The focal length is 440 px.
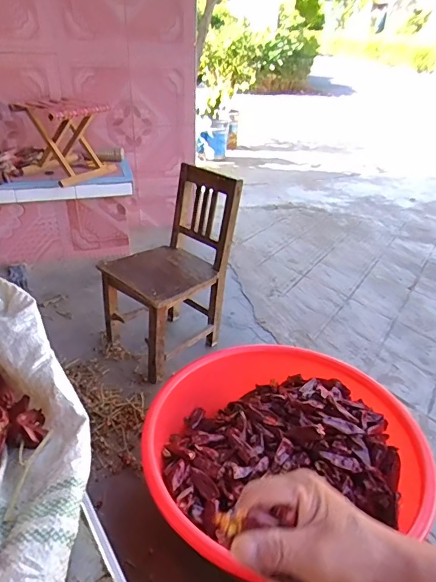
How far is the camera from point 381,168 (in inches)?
73.66

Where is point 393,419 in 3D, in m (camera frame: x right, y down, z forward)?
(0.390, 0.286, 0.971)

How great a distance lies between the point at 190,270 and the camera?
4.268 ft

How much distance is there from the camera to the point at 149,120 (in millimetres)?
1664

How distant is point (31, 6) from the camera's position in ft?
4.40

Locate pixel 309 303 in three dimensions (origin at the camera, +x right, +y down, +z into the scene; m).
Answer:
(0.328, 0.045, 1.567)

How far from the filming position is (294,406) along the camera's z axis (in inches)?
40.26

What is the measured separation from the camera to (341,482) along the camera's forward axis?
88.9 cm

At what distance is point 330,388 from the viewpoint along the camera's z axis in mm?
1070

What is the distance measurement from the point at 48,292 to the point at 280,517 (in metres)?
1.60

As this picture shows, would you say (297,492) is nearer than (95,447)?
Yes

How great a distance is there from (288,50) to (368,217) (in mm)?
1078

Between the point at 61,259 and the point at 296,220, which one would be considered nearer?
the point at 61,259

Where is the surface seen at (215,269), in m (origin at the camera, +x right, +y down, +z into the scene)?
(-0.006, -0.064, 1.293)

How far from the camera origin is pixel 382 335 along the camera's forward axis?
140.4 cm

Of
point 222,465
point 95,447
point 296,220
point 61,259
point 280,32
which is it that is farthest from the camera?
point 280,32

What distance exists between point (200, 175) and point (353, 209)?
94.9cm

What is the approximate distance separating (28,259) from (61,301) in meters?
0.27

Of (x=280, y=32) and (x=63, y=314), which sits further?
(x=280, y=32)

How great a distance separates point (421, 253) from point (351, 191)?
0.47 metres

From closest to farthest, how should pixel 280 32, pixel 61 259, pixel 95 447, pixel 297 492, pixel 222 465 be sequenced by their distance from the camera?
pixel 297 492 → pixel 222 465 → pixel 95 447 → pixel 61 259 → pixel 280 32

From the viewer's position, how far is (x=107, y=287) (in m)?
1.32

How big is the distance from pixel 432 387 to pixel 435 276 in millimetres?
473
